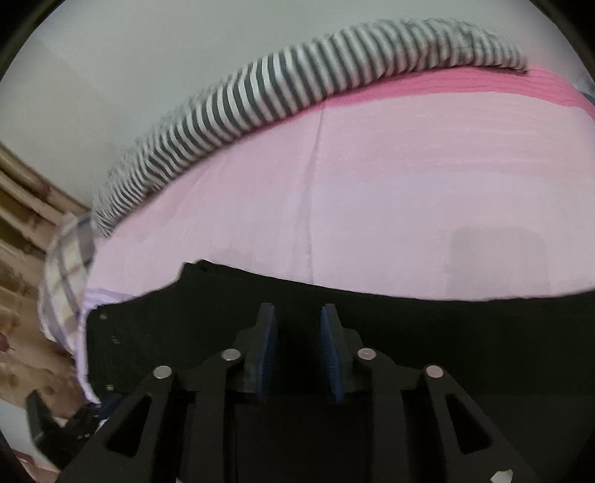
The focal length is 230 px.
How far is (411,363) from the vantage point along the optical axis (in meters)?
0.097

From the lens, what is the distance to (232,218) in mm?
226

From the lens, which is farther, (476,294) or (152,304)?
(152,304)

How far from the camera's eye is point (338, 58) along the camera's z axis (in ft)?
0.677

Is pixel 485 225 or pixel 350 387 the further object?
pixel 485 225

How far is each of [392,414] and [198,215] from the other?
275mm

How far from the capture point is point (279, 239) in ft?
0.606

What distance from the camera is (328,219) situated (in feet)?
0.558

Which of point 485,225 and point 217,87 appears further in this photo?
point 217,87

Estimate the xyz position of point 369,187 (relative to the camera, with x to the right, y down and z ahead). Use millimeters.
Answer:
(56, -49, 165)

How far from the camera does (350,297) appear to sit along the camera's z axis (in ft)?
0.427

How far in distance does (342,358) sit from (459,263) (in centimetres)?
9.3

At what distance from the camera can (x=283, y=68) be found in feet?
0.730

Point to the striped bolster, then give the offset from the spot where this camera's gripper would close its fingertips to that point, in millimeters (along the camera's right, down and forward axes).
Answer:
(297,86), offset (1, -250, 111)

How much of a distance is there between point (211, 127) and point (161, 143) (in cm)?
9.7

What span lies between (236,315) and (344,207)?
11.2cm

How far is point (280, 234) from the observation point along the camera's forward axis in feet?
0.612

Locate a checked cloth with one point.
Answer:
[67, 268]

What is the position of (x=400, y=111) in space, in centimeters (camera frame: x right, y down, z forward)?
(10.6, -14.3, 18.3)
